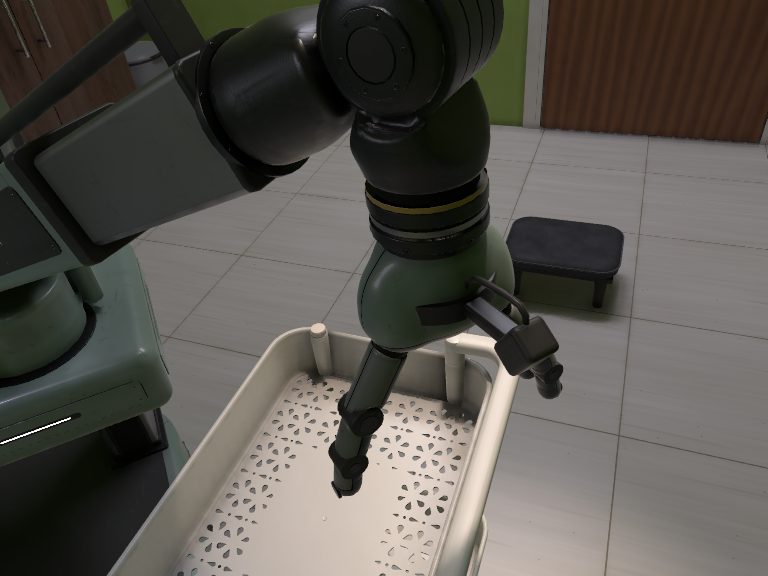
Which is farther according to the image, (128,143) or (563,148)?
(563,148)

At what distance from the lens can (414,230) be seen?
283mm

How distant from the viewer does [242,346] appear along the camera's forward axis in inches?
66.41

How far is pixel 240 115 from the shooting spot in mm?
285

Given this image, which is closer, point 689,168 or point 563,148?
point 689,168

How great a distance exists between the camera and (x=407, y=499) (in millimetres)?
595

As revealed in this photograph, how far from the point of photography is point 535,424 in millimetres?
1399

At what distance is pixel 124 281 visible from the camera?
78.7 centimetres

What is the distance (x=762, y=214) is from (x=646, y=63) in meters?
0.701

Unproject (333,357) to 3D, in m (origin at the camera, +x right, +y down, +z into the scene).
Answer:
(-0.059, 0.081, 0.718)

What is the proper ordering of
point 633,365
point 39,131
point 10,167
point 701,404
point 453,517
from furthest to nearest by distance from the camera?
1. point 39,131
2. point 633,365
3. point 701,404
4. point 453,517
5. point 10,167

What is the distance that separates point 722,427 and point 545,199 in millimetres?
1005

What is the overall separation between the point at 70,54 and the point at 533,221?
1681mm

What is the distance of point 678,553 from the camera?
1144 mm

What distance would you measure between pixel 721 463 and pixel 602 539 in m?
0.322

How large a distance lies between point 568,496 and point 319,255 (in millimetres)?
1075

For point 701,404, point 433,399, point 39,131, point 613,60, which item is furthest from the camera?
point 613,60

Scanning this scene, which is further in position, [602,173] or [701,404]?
[602,173]

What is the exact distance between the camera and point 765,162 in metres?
2.188

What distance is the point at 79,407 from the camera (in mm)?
672

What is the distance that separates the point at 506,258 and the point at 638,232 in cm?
176.8

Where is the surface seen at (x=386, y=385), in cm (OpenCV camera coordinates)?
(0.1, 5.3, 33.9)

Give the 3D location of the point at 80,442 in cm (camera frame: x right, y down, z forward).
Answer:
(-55.9, 28.4, 114.0)
